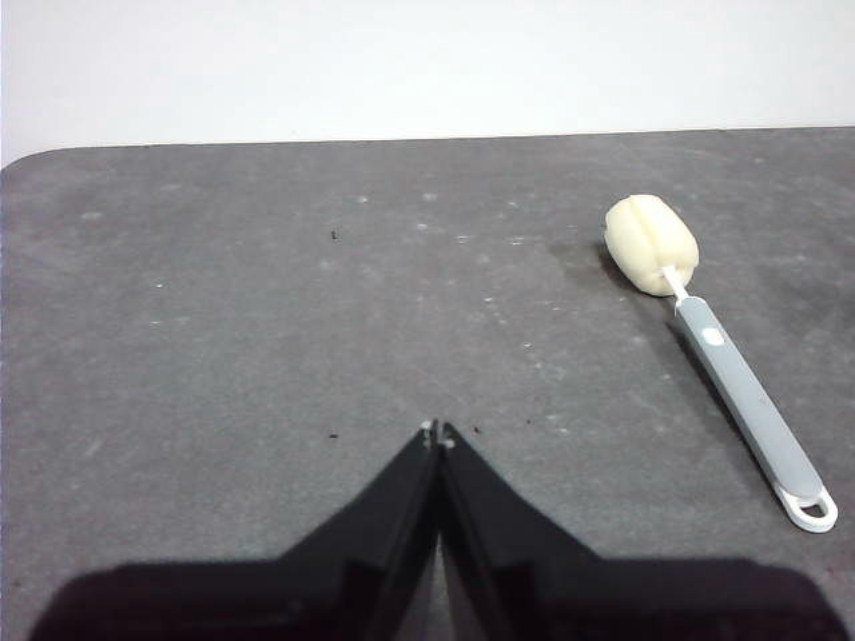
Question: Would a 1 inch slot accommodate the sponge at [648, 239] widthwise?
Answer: no

